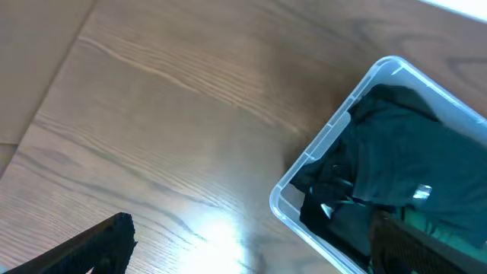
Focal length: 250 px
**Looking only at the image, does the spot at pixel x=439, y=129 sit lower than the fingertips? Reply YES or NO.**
NO

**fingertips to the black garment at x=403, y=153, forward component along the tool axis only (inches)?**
8.2

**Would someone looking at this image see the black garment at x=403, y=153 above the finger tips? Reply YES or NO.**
YES

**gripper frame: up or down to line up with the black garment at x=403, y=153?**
down

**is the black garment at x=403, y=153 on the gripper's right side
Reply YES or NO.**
YES

